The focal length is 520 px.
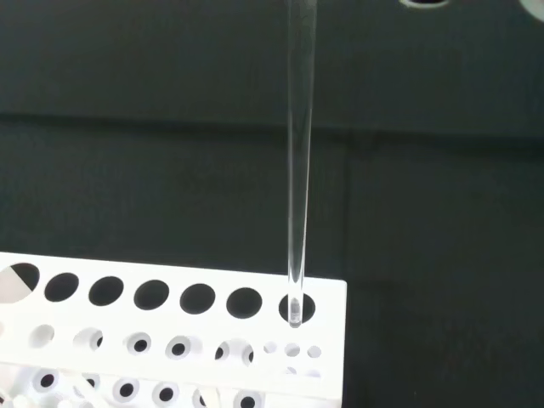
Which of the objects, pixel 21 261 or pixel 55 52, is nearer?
pixel 21 261

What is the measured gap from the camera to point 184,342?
387mm

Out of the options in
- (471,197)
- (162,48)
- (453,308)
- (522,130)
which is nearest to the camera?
(453,308)

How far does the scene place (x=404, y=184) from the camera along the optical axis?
47.8cm

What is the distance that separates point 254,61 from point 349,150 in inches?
6.92

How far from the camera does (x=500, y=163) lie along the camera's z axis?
48.9cm

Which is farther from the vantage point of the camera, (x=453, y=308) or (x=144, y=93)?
(x=144, y=93)

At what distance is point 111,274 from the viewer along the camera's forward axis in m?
0.33

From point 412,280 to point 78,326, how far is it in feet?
0.82

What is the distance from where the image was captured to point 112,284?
0.33 m

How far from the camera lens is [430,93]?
0.55m

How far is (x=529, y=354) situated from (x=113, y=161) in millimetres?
397

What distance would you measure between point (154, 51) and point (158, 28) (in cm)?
4.8

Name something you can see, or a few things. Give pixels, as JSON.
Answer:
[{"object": "glass rod", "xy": [300, 169]}]

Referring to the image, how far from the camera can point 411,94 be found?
0.55m

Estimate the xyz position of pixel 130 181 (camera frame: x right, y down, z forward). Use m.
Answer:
(-0.137, -0.022, 0.496)

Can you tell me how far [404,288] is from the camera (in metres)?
0.41

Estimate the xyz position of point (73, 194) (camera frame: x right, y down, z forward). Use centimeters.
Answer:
(-18.8, -1.0, 48.8)
